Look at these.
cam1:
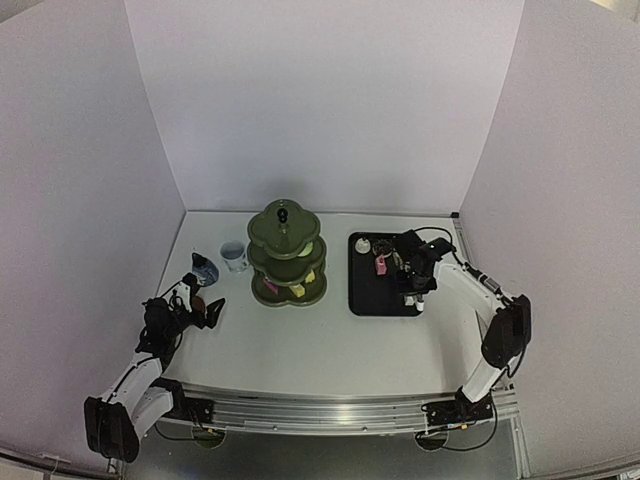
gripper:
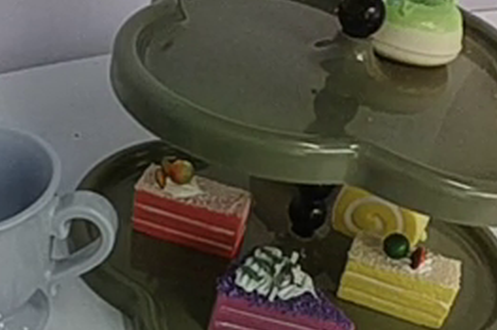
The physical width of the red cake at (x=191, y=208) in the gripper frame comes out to 4.0 centimetres.
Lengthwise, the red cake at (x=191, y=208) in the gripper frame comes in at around 6.6 centimetres.
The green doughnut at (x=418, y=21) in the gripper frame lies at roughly 29.4 centimetres from the camera.
